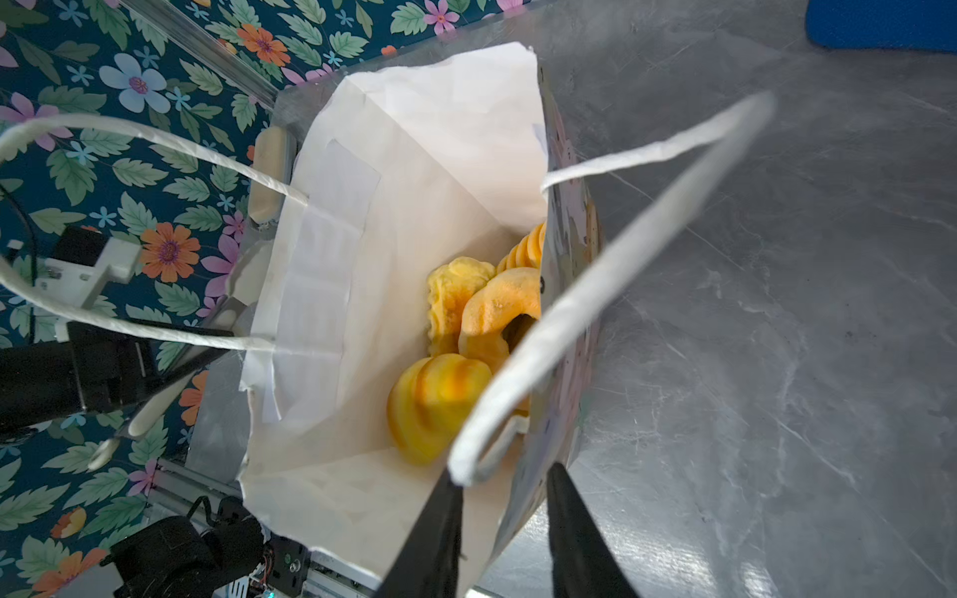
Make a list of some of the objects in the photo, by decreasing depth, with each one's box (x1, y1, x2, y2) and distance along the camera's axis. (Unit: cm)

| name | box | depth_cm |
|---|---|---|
| yellow toy bread | [496, 223, 546, 274] | 27.8 |
| yellow toy bread | [427, 257, 495, 356] | 27.3 |
| yellow toy bread | [459, 267, 541, 373] | 24.9 |
| yellow toy bread | [387, 353, 492, 464] | 20.0 |

